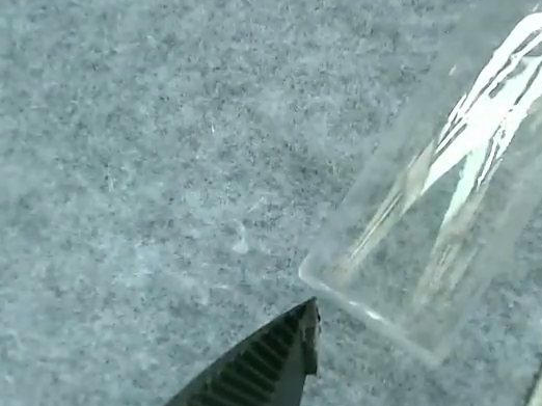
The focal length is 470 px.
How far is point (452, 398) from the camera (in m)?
0.133
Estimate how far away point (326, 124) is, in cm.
14.5
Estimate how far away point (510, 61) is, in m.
0.143
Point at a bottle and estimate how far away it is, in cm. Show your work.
Position in the image: (428, 224)
Endpoints: (399, 113), (537, 202)
Size in the image = sqrt((537 - 399)**2 + (202 - 113)**2) = 164 px
Physical size ~ 4.9 cm
Distance = focal length * physical size / size in the image = 470 * 4.9 / 164 = 14.0 cm
